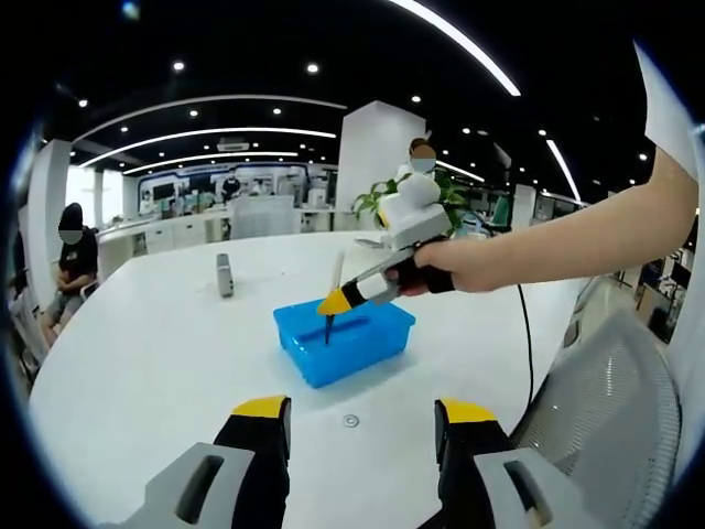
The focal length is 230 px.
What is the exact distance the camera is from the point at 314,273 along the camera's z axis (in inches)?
24.00

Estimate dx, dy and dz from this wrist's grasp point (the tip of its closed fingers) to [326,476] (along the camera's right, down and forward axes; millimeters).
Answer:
(-36, 105, 33)

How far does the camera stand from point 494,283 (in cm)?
21.3

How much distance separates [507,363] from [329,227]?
12.507 feet

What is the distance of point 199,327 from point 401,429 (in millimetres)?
352

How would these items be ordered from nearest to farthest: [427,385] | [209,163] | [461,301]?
[427,385], [461,301], [209,163]

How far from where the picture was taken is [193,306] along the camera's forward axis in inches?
15.07

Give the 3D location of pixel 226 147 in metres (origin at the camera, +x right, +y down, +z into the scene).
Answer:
(-3.070, -3.093, 3.791)

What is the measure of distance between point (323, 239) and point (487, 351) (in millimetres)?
869

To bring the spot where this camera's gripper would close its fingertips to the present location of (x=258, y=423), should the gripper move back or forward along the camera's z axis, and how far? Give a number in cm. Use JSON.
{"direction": "back", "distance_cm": 4.1}

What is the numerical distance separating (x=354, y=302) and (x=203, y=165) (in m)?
5.664

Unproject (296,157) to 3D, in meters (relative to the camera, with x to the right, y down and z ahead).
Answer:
(-1.535, -2.931, 4.517)

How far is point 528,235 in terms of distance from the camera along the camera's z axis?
0.587 ft

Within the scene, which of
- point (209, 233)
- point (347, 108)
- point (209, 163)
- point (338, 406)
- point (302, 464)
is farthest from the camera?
point (209, 163)

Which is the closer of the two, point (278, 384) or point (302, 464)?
point (302, 464)

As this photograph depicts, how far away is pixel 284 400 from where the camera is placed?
9.5 centimetres

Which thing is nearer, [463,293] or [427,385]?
[427,385]

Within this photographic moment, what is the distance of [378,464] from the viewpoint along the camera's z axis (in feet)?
0.540

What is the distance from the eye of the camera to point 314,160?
466.2cm

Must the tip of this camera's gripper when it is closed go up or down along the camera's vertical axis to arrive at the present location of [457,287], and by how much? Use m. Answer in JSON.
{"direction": "up", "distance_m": 0.058}

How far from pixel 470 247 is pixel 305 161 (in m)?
5.414

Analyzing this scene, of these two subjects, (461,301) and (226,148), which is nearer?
(461,301)

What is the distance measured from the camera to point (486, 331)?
397 millimetres

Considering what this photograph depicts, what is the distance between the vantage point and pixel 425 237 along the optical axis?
23.5 cm

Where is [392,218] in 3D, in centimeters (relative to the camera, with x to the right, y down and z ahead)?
(3.1, -7.4, 24.4)

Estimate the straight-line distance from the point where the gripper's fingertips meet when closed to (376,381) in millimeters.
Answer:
166

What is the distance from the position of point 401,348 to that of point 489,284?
0.536ft
